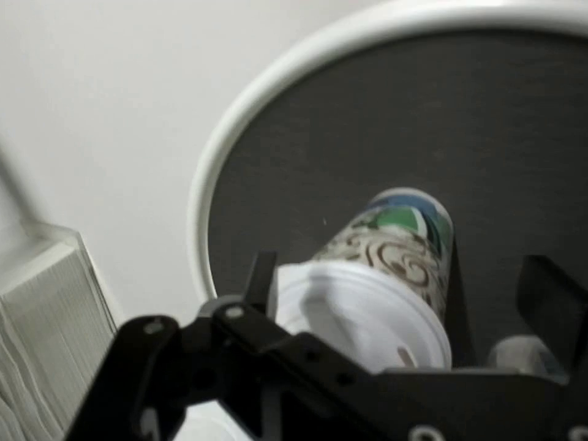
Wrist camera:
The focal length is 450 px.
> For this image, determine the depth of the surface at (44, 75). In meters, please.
0.408
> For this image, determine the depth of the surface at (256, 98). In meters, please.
0.302
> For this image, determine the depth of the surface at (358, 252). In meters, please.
0.189
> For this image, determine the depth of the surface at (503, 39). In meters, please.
0.219
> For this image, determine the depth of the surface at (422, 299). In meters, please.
0.175
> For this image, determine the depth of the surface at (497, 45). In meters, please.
0.221
